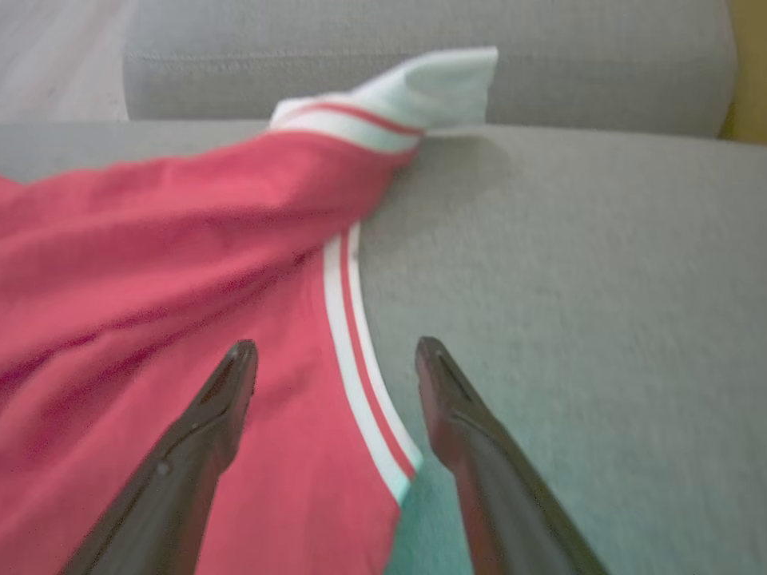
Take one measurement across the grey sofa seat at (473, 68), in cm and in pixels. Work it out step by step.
Actual span ≈ 51.9 cm
Endpoints: (124, 68), (735, 68)
Span in pixels = 735 - 124 = 611 px
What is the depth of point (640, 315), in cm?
15.3
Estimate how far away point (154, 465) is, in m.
0.069
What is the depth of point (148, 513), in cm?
6.2
